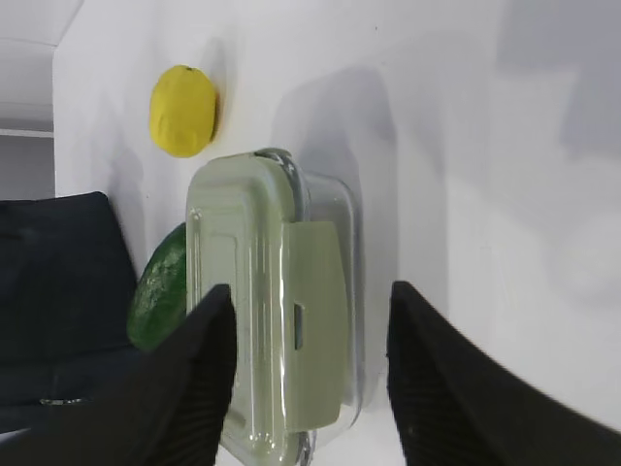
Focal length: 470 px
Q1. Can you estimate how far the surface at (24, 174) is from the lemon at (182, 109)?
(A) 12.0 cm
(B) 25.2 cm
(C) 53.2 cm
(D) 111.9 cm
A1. D

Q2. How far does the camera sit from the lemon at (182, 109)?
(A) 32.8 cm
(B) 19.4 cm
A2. A

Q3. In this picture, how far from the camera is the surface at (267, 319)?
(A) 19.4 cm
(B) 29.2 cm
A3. A

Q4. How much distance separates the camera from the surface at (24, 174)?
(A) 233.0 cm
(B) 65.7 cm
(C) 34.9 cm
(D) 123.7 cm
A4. D

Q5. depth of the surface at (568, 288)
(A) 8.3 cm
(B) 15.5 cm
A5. B

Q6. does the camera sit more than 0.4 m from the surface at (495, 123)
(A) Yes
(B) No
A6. B

